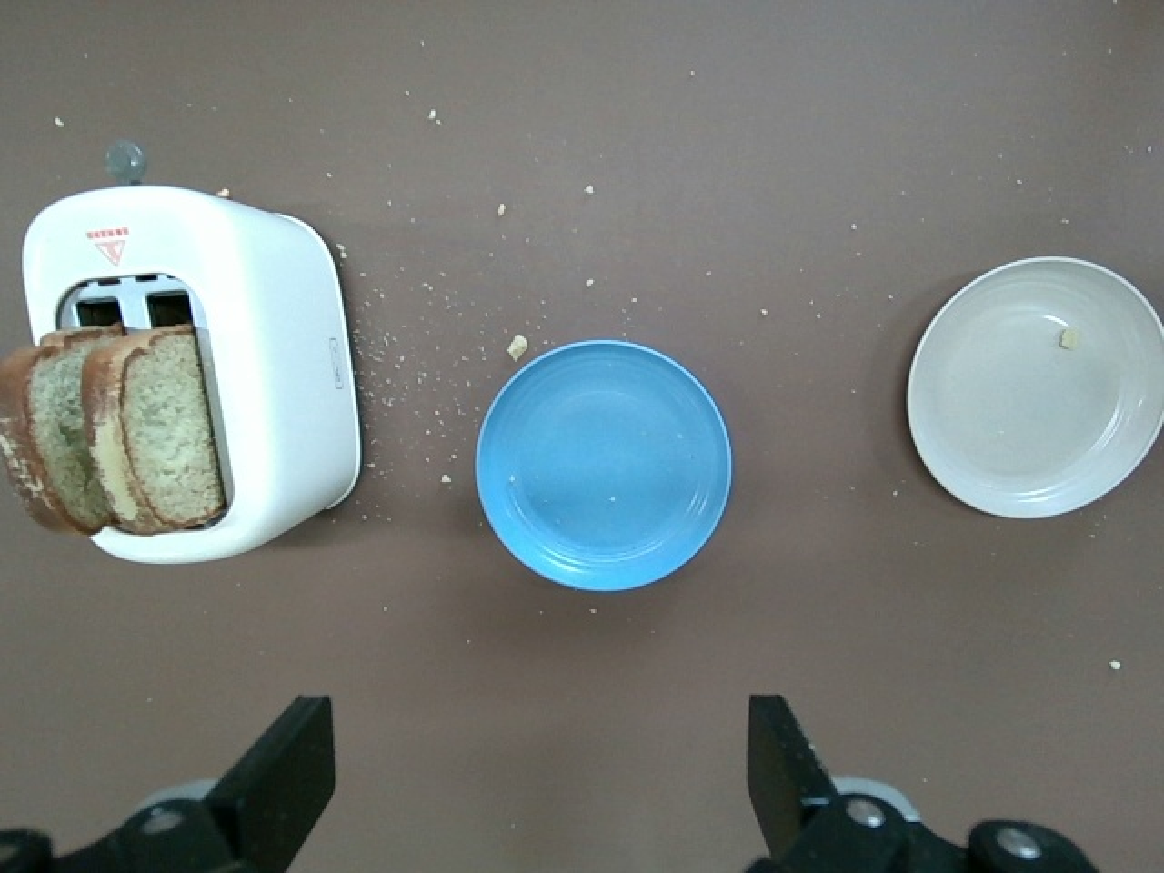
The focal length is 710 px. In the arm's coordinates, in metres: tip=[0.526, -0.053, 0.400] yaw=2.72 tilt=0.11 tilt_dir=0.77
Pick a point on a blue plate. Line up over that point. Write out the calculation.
Blue plate: at (604, 450)
Going straight down, the gripper lands at: (595, 427)
Offset right in the picture ~ 0.007 m
Offset up in the picture ~ -0.019 m
Picture right, in the arm's axes = (cos(yaw), sin(yaw)) = (cos(2.72), sin(2.72)) = (-0.912, 0.409)
Picture up, in the arm's axes = (-sin(yaw), cos(yaw)) = (-0.409, -0.912)
Move = offset right * picture right + offset up * picture up = 0.007 * (-0.912, 0.409) + (-0.019) * (-0.409, -0.912) = (0.001, 0.020) m
Goal = tip + move = (0.526, -0.053) + (0.001, 0.020) = (0.527, -0.033) m
Distance to move = sqrt(0.001**2 + 0.020**2) = 0.02002 m
Lined up already (within 0.02 m)? 0.02002 >= 0.02, so no
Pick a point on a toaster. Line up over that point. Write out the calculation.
Toaster: at (139, 255)
Going straight down, the gripper lands at: (595, 427)
Offset right in the picture ~ -0.249 m
Offset up in the picture ~ 0.128 m
Picture right, in the arm's axes = (cos(yaw), sin(yaw)) = (cos(2.72), sin(2.72)) = (-0.912, 0.409)
Picture up, in the arm's axes = (-sin(yaw), cos(yaw)) = (-0.409, -0.912)
Move = offset right * picture right + offset up * picture up = -0.249 * (-0.912, 0.409) + 0.128 * (-0.409, -0.912) = (0.175, -0.219) m
Goal = tip + move = (0.526, -0.053) + (0.175, -0.219) = (0.701, -0.272) m
Distance to move = sqrt(0.175**2 + (-0.219)**2) = 0.280 m
Lined up already (within 0.02 m)? 0.280 >= 0.02, so no
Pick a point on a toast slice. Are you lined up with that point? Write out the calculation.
Toast slice: at (142, 390)
Going straight down, the gripper lands at: (595, 427)
Offset right in the picture ~ -0.223 m
Offset up in the picture ~ 0.058 m
Picture right, in the arm's axes = (cos(yaw), sin(yaw)) = (cos(2.72), sin(2.72)) = (-0.912, 0.409)
Picture up, in the arm's axes = (-sin(yaw), cos(yaw)) = (-0.409, -0.912)
Move = offset right * picture right + offset up * picture up = -0.223 * (-0.912, 0.409) + 0.058 * (-0.409, -0.912) = (0.180, -0.144) m
Goal = tip + move = (0.526, -0.053) + (0.180, -0.144) = (0.706, -0.197) m
Distance to move = sqrt(0.180**2 + (-0.144)**2) = 0.231 m
Lined up (within 0.02 m)? 0.231 >= 0.02, so no
